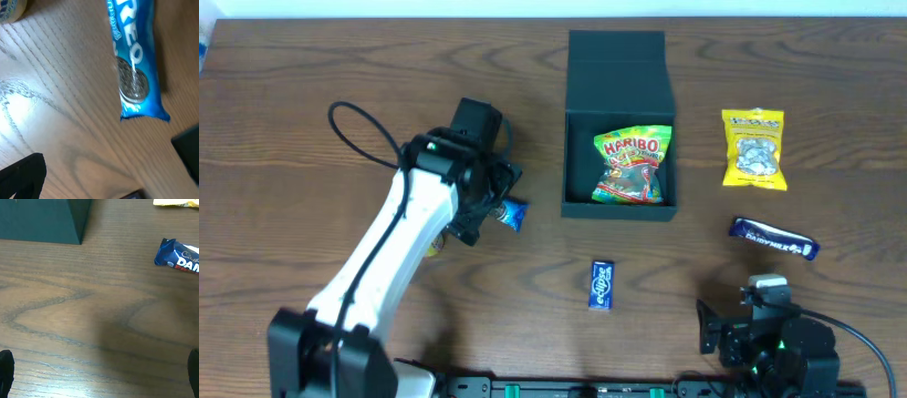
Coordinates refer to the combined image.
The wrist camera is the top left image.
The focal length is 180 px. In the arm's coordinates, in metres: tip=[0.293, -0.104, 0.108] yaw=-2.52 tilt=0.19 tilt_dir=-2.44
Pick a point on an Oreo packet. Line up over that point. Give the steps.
Oreo packet: at (135, 60)
Going straight down, the gripper lands at: (105, 85)
Error right in the picture ≈ 0.022 m
Error up in the picture ≈ 0.037 m
Picture right, in the arm's axes = (cos(yaw), sin(yaw)) = (cos(-2.52), sin(-2.52)) = (-0.813, -0.582)
Picture up, in the arm's axes = (-sin(yaw), cos(yaw)) = (0.582, -0.813)
Move = error right · picture right + error up · picture up = 0.022 · (-0.813, -0.582) + 0.037 · (0.582, -0.813) = (0.004, -0.043) m
Goal = tip + move = (0.293, -0.104) + (0.004, -0.043) = (0.297, -0.147) m
Length of the move = √(0.004² + (-0.043)²) = 0.043 m
Already lined up (within 0.02 m)? 0.043 ≥ 0.02, so no
